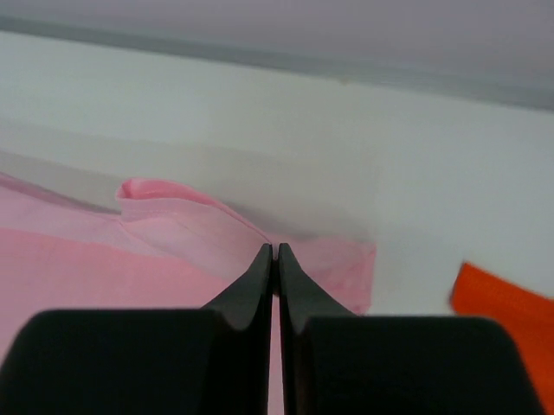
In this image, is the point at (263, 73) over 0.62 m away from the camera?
No.
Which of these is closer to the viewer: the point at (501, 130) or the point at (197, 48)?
The point at (501, 130).
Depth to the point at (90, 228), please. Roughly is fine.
0.37 m.
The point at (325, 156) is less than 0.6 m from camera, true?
Yes.
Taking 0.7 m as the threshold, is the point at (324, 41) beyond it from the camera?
No.
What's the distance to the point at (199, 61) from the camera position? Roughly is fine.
0.44 m.
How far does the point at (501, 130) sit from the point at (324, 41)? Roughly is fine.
0.22 m.
